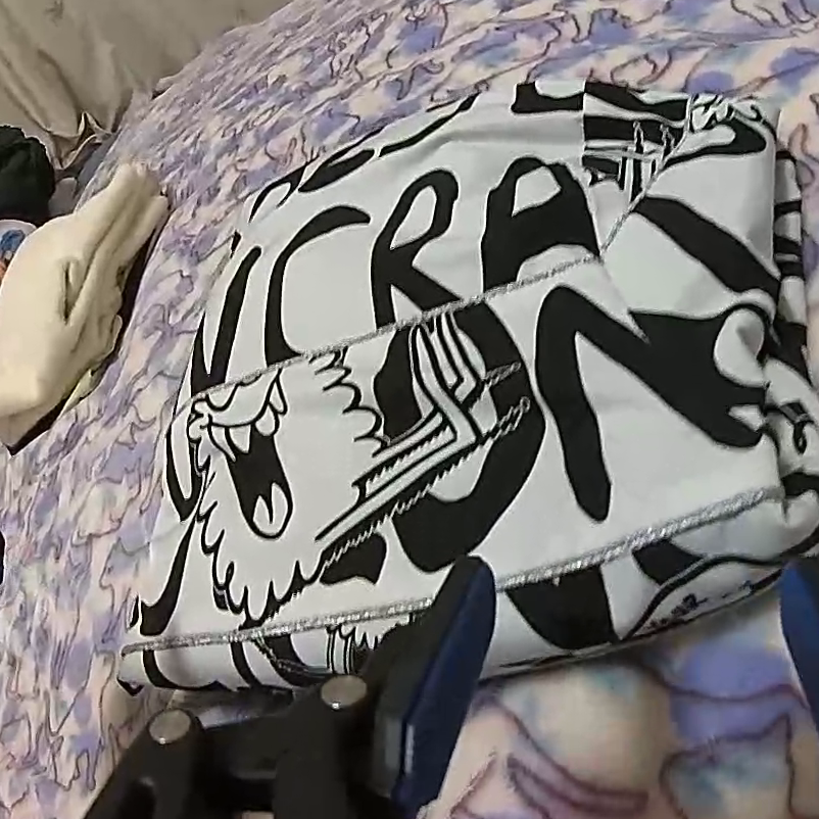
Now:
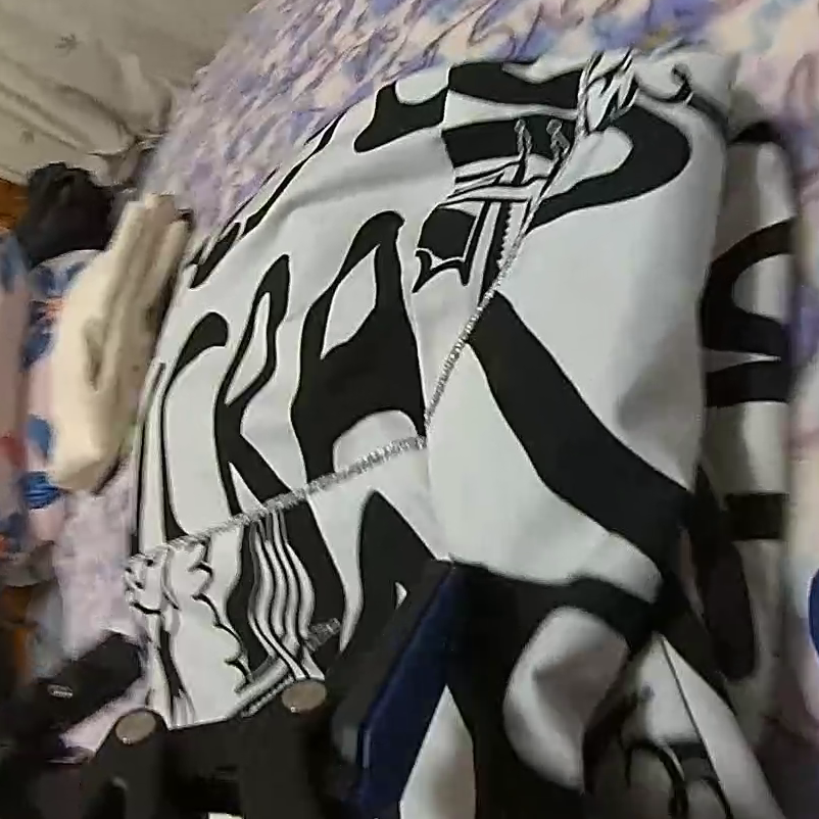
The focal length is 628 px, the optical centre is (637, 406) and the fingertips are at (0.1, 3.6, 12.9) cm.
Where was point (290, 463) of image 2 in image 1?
[466, 279]
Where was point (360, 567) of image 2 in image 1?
[538, 334]
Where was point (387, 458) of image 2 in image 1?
[569, 268]
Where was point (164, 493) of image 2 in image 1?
[270, 330]
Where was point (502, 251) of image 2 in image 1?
[642, 180]
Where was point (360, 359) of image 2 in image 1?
[547, 218]
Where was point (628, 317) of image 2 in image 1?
[742, 211]
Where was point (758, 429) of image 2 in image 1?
[792, 291]
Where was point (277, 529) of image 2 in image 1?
[445, 323]
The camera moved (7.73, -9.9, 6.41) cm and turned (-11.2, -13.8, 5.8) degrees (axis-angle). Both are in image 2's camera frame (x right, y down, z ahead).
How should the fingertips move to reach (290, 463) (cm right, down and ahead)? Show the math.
Match in image 1: (466, 279)
Lens distortion: too large to triangulate
Depth ~ 14.7 cm
Right of the camera ~ -9.1 cm
Down from the camera ~ 1.5 cm
Offset = (right, down, depth) - fingertips = (-9.1, 1.5, 14.7) - (0.1, 3.6, 12.9) = (-9.2, -2.1, 1.8) cm
Between the fingers? no
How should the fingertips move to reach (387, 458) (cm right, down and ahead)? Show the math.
Match in image 1: (569, 268)
Lens distortion: small
Without the rotation = (569, 268) rotated by (11.2, 13.8, -5.8) degrees = (701, 132)
Parallax in y = 132 - 458 = -326 px
Pixels from centre = 132 - 406 = -274 px
Depth = (focal length * move down - pixels from centre * move ahead) / parallax = (628 * (-9.9) - (-274) * 6.41) / (-326) = (-6217.2 - (-1756.34)) / (-326) = -4460.86 / (-326) = 13.7 cm
Right of the camera ~ -5.8 cm
Down from the camera ~ 1.2 cm
Offset = (right, down, depth) - fingertips = (-5.8, 1.2, 13.7) - (0.1, 3.6, 12.9) = (-5.9, -2.4, 0.8) cm
Between the fingers? no
